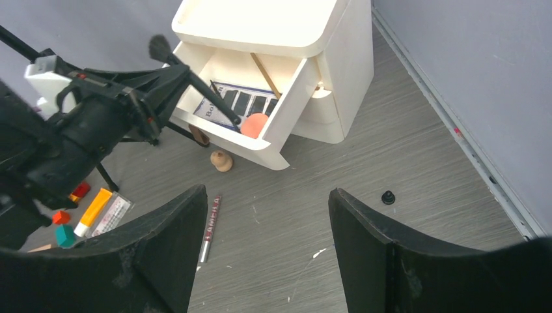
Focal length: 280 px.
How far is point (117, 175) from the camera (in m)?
0.713
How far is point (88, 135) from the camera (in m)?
0.285
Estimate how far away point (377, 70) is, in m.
0.587
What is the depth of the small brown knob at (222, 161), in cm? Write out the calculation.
Physical size ≈ 5.2 cm
Endpoints: (213, 152), (230, 169)
Size in pixels = √((230 - 213)² + (169 - 152)²) = 24 px
Depth = focal length · physical size / size in pixels = 280 · 5.2 / 24 = 60.7 cm
